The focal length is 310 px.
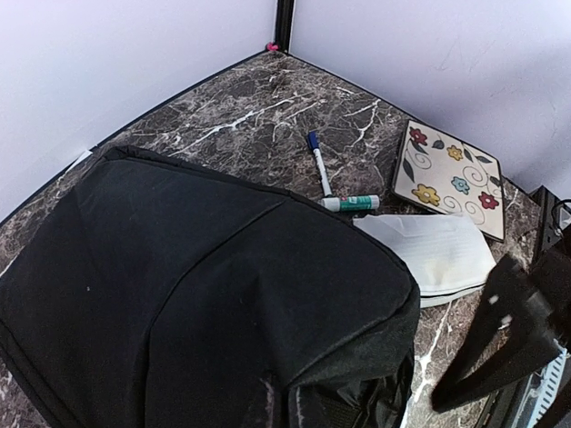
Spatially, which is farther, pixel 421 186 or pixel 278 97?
pixel 278 97

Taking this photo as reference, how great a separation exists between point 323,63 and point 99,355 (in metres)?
0.765

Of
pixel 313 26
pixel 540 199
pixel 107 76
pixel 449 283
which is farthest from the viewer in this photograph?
pixel 313 26

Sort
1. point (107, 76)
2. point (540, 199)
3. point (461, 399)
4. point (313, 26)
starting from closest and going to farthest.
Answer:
point (461, 399)
point (107, 76)
point (540, 199)
point (313, 26)

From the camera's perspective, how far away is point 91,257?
0.785 feet

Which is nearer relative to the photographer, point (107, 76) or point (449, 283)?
point (449, 283)

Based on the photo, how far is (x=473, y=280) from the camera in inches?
13.28

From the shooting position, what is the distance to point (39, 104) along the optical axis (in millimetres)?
352

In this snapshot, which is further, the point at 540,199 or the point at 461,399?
the point at 540,199

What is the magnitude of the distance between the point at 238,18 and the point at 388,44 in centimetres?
33.2

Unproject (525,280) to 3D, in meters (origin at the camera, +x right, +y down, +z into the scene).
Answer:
(0.104, 0.028, 0.105)

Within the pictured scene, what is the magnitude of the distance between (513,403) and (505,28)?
606 mm

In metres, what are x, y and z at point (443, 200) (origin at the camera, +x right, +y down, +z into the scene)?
(0.251, -0.022, 0.454)

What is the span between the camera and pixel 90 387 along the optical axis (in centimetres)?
18.9

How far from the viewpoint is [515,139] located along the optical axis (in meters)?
0.516

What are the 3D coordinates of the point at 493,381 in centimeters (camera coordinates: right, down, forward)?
(8.9, 7.0, 9.9)

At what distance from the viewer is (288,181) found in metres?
0.459

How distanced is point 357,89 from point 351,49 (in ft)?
0.399

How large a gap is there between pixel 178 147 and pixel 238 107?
0.466 feet

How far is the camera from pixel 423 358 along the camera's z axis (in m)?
0.323

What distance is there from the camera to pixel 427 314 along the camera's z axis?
0.357 metres

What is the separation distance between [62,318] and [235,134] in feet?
1.266

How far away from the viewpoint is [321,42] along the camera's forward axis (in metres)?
0.688
